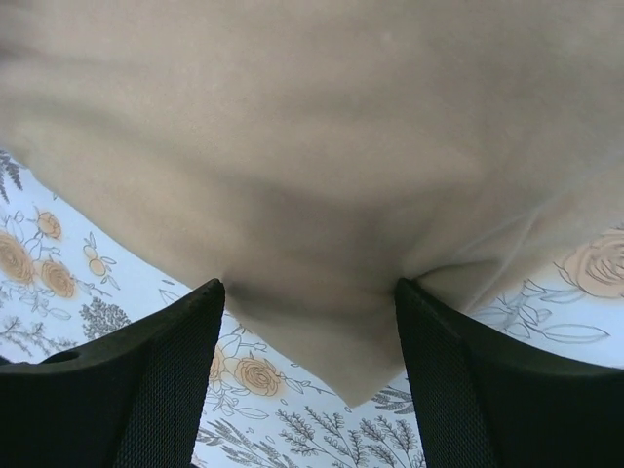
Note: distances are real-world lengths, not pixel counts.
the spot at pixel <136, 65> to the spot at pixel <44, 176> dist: 3 inches
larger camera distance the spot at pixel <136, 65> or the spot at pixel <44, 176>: the spot at pixel <44, 176>
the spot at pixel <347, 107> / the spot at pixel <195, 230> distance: 3 inches
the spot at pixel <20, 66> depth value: 7 inches
